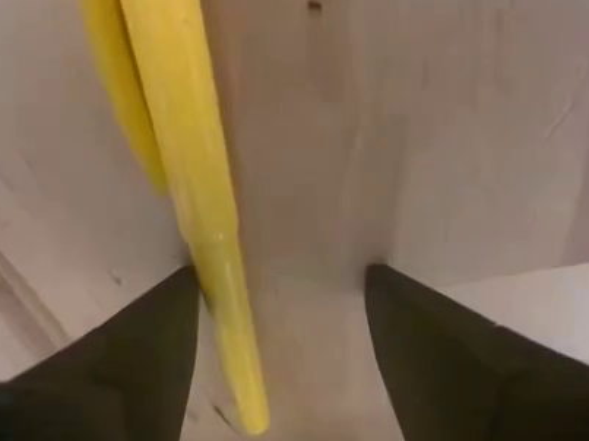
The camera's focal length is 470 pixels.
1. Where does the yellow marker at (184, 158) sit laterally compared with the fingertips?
From here, 20 mm left.
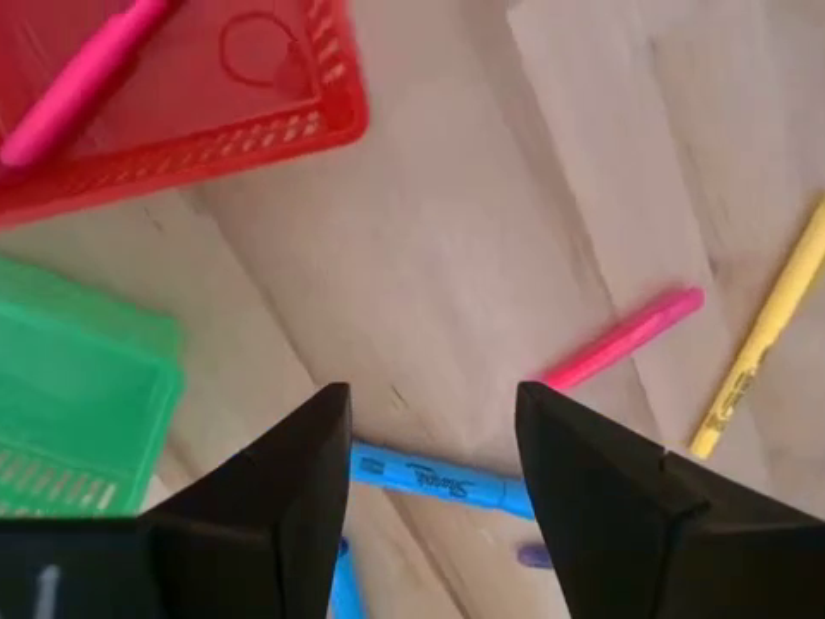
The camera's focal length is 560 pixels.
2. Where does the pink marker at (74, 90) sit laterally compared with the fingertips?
From here, 120 mm left.
